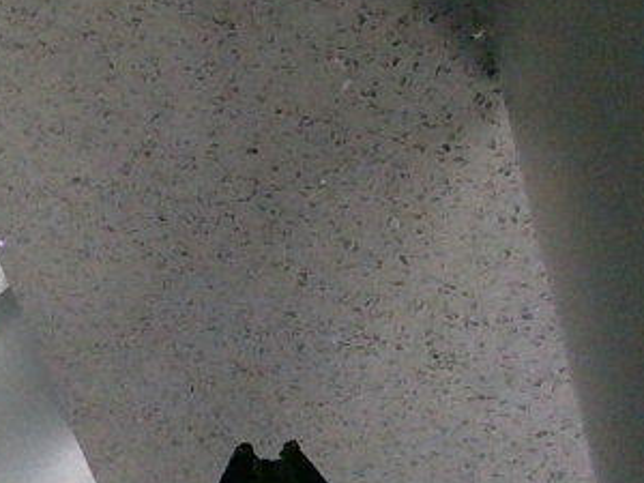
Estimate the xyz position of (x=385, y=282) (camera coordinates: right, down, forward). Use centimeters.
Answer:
(2.0, 1.4, 29.6)

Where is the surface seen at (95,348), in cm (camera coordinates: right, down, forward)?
(-10.2, 4.8, 37.5)

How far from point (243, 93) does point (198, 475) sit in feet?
0.628

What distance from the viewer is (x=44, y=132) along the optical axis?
0.325 m

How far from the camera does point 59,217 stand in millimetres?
343

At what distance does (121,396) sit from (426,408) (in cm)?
14.6

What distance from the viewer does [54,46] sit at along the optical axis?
0.302 metres

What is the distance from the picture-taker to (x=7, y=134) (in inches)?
13.10

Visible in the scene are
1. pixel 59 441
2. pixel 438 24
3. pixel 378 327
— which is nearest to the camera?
pixel 438 24

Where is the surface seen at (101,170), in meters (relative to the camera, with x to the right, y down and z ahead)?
(-0.084, -0.027, 0.322)

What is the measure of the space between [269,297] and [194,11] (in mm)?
106

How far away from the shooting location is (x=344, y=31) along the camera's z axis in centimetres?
25.9

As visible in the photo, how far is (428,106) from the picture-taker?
0.261 m

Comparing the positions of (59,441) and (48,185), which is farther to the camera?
(59,441)

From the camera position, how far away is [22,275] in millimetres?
371

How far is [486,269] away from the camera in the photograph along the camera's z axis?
0.279 m

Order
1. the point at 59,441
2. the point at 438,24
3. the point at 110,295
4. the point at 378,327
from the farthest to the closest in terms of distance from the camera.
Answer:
the point at 59,441 → the point at 110,295 → the point at 378,327 → the point at 438,24

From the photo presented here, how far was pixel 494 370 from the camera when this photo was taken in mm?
295

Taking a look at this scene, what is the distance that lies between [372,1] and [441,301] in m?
0.099

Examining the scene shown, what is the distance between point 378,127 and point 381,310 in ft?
0.219

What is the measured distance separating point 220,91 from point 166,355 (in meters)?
0.125

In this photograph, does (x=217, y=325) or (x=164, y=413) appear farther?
(x=164, y=413)
